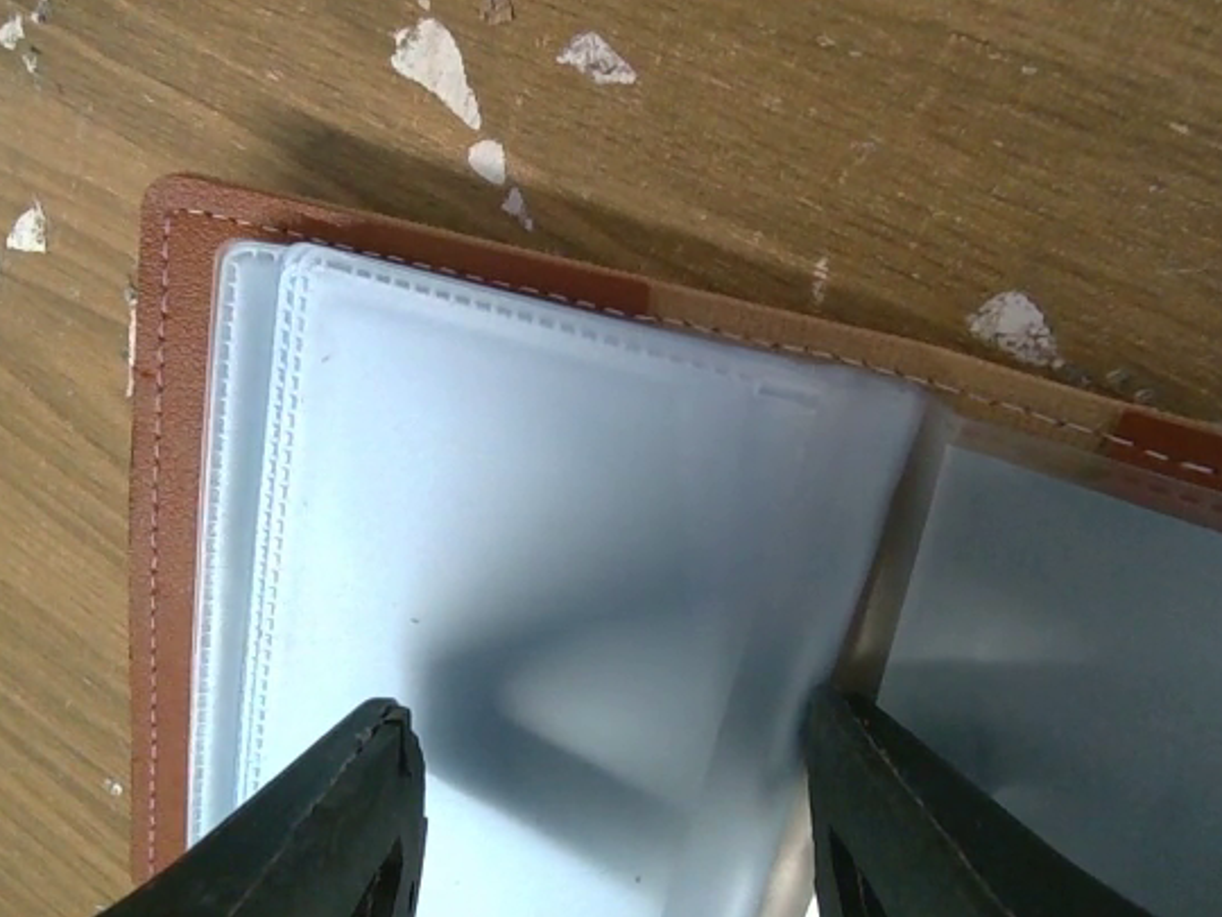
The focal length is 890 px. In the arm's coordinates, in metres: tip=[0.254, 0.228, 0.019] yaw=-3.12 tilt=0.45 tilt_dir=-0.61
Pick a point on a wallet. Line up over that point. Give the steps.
Wallet: at (580, 510)
Going straight down, the gripper lands at: (626, 731)
Gap right in the image ≈ -0.004 m
Gap up in the image ≈ 0.026 m
Image right, in the arm's axes = (cos(yaw), sin(yaw)) = (cos(-3.12), sin(-3.12)) = (-1.000, -0.022)
Image up, in the arm's axes = (-sin(yaw), cos(yaw)) = (0.022, -1.000)
Move = gap right × image right + gap up × image up = -0.004 × (-1.000, -0.022) + 0.026 × (0.022, -1.000) = (0.005, -0.026) m
New position = tip + move = (0.254, 0.228) + (0.005, -0.026) = (0.259, 0.202) m
Length of the move = √(0.005² + (-0.026)²) = 0.026 m
Lined up to begin with (within 0.02 m)? 0.026 ≥ 0.02, so no
